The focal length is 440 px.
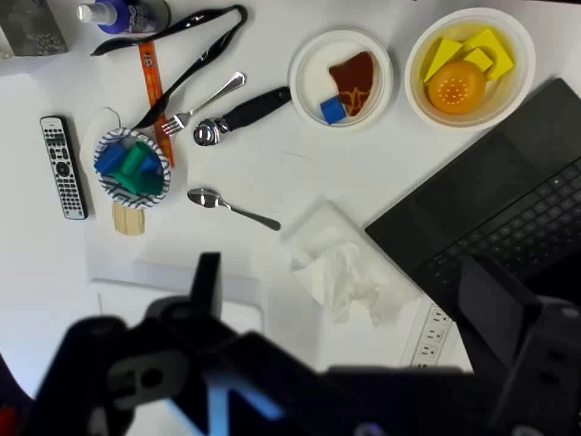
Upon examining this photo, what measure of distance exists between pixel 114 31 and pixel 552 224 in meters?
0.680

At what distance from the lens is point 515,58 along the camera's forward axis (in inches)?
23.33

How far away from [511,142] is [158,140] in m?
0.554

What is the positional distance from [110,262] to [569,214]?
0.808 metres

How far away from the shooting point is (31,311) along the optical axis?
98.1 centimetres

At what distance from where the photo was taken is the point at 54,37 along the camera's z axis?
702mm

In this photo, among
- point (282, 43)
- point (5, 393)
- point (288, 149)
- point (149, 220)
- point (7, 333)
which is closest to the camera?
point (282, 43)

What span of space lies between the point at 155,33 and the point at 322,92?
28.1cm

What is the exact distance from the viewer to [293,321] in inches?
34.12

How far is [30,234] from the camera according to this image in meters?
0.899

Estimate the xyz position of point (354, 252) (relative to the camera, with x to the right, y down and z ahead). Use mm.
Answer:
(110, 60, 782)

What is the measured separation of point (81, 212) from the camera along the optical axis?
0.835 meters

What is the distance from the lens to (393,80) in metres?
0.652

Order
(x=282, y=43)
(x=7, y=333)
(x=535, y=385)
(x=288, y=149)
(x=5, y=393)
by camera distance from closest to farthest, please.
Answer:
(x=535, y=385) < (x=282, y=43) < (x=288, y=149) < (x=7, y=333) < (x=5, y=393)

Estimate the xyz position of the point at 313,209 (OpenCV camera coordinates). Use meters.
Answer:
(0.038, -0.015, 0.769)

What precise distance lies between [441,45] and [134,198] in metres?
0.548

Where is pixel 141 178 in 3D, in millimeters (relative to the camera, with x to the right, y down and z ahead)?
(-259, -68, 752)

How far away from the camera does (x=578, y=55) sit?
61.3 cm

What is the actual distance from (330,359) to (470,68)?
57.7 cm

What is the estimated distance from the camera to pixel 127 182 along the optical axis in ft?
2.430

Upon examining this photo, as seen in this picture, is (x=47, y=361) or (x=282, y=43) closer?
(x=282, y=43)

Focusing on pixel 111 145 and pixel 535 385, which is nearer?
pixel 535 385
